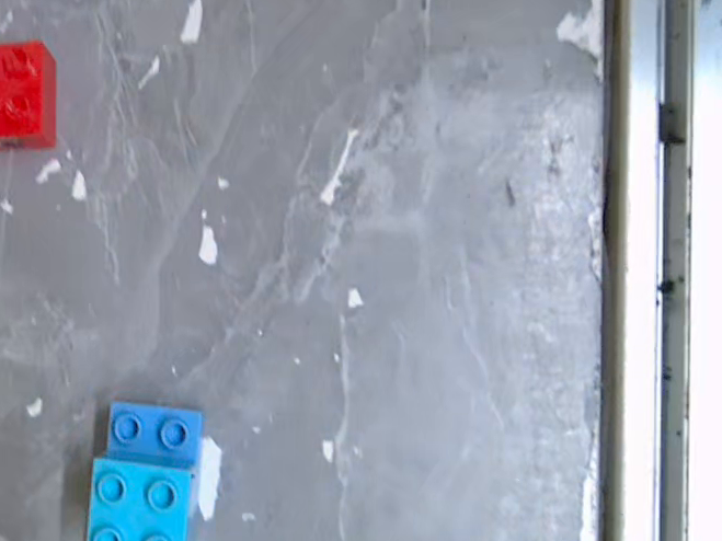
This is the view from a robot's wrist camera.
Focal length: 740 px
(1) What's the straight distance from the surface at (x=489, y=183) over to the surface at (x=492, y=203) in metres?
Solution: ~0.006m
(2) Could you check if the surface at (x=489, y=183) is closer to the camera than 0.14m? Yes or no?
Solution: no
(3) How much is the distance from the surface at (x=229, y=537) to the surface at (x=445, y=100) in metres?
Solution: ~0.162m
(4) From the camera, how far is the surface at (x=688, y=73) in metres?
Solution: ~0.292m
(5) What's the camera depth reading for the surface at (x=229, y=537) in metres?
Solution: ~0.256m
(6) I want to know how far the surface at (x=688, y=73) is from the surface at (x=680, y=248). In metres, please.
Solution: ~0.053m
